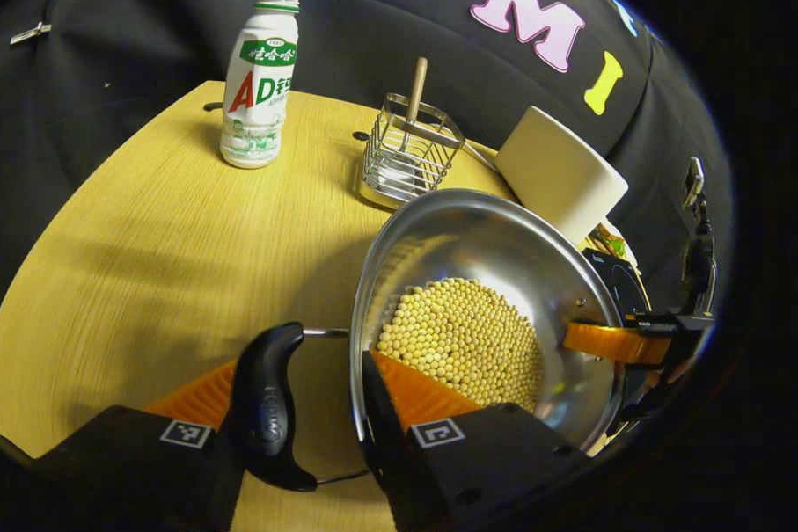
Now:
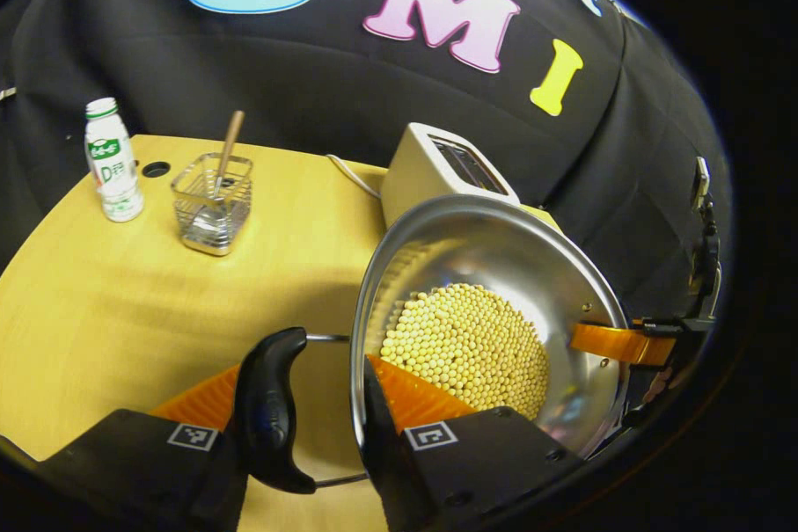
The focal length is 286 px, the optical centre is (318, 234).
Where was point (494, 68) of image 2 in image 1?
[564, 68]
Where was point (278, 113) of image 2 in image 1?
[376, 74]
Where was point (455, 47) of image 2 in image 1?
[538, 45]
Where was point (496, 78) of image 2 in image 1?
[564, 77]
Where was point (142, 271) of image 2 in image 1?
[330, 240]
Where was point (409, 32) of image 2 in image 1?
[506, 26]
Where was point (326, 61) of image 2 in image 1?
[433, 35]
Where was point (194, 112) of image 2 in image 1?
hidden
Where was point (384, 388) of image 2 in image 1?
on the gripper
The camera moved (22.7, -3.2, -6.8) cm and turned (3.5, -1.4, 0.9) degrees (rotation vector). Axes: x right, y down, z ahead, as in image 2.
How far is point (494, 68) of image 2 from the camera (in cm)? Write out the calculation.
Match in image 1: (564, 68)
Lens distortion: too large to triangulate
Depth ≈ 47.7 cm
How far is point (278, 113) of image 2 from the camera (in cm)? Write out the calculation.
Match in image 1: (376, 74)
Lens distortion: too large to triangulate
Depth ≈ 59.7 cm
